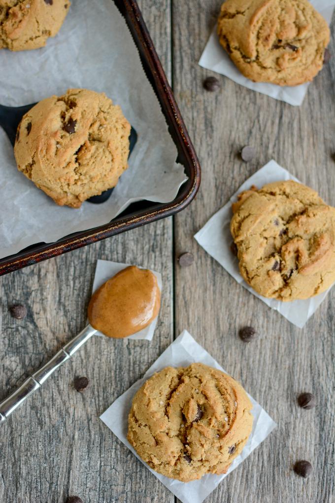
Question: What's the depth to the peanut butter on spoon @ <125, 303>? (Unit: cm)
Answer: 43.4

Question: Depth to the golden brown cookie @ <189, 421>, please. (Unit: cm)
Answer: 42.0

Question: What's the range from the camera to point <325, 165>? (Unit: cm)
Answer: 47.3

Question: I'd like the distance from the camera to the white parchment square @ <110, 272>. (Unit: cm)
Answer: 44.6

